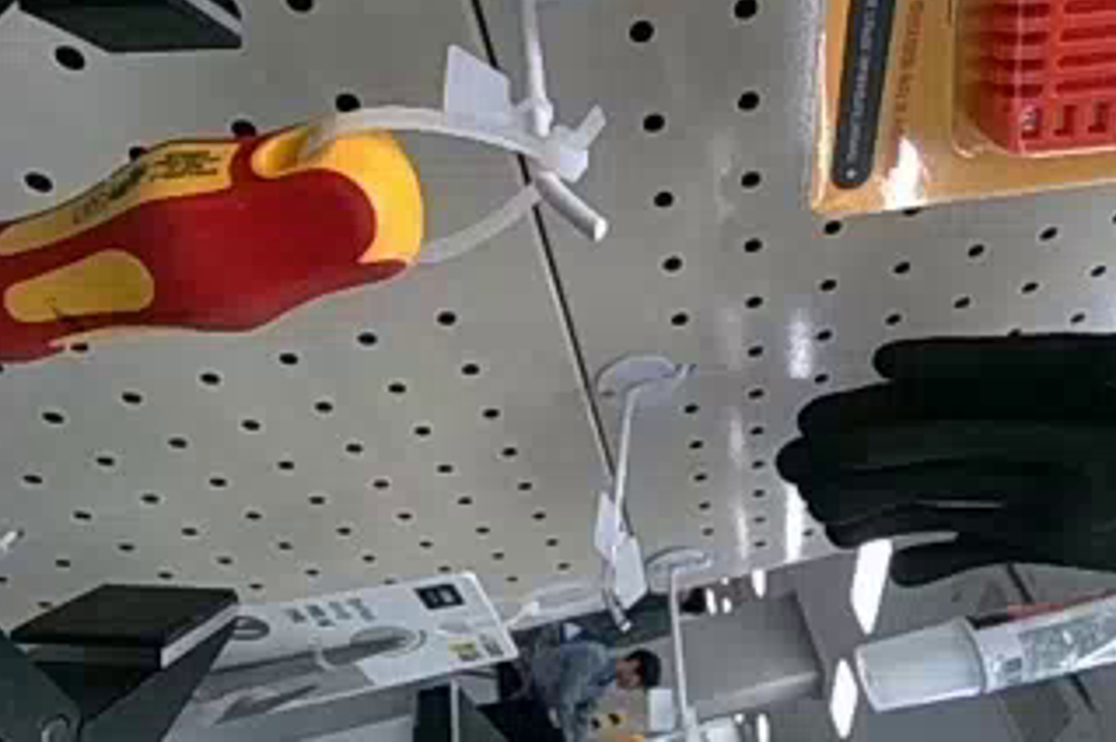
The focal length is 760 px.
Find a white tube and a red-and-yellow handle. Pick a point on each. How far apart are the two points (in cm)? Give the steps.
White tube: pixel (1016, 645), depth ~ 40.6 cm
Red-and-yellow handle: pixel (229, 229), depth ~ 11.6 cm
Offset across the image ~ 34.0 cm
Depth offset = 40.6 - 11.6 = 29.0 cm
Total distance = sqrt(offset across the image**2 + depth offset**2) = sqrt(34.0**2 + 29.0**2) = 44.7 cm
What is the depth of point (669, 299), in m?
0.284
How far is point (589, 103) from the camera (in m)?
0.220
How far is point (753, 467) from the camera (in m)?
0.379
